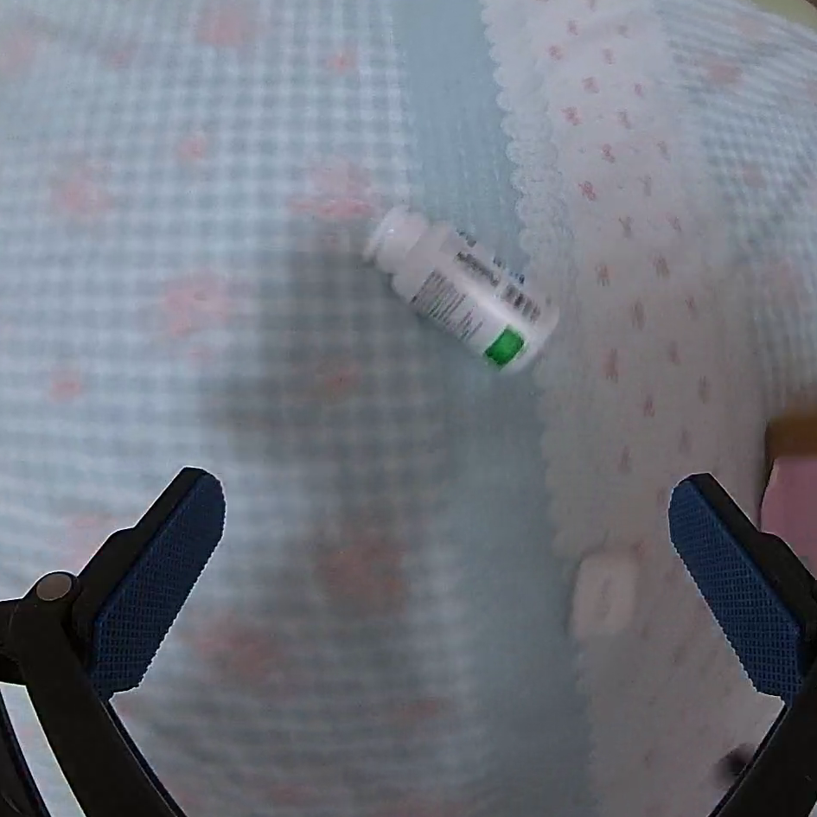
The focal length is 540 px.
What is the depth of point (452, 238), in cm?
29.3
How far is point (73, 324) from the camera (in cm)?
26.2
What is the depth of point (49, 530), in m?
0.234
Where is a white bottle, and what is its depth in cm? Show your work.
Position in the image: (441, 269)
Edge pixels: (377, 227), (542, 345)
Size in pixels = sqrt((542 - 377)**2 + (345 - 227)**2) = 203 px
Physical size ~ 11.4 cm
Distance from the camera = focal length * physical size / size in pixels = 540 * 11.4 / 203 = 30.3 cm
